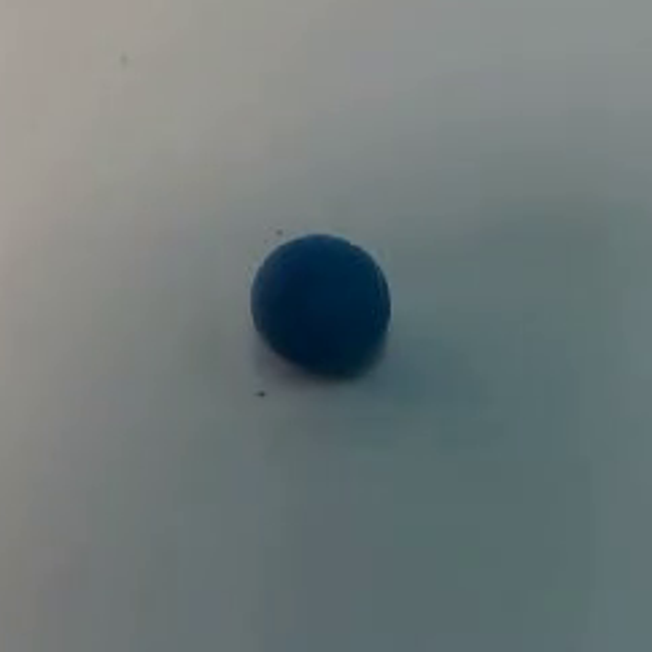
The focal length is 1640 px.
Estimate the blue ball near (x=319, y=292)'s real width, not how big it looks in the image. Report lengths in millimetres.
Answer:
43 millimetres.
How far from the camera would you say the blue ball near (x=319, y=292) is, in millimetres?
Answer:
500 millimetres.
